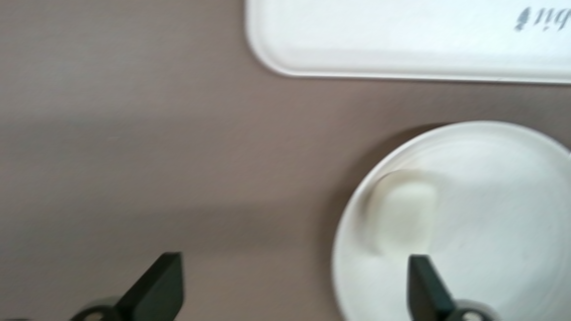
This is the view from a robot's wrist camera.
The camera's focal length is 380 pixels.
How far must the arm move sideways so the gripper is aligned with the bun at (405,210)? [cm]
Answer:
right: 7.4 centimeters
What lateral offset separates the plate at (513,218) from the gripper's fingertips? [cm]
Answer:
right: 15.7 centimeters
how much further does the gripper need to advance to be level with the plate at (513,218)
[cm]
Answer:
about 12.4 centimeters
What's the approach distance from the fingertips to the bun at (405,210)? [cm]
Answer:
about 12.1 centimeters
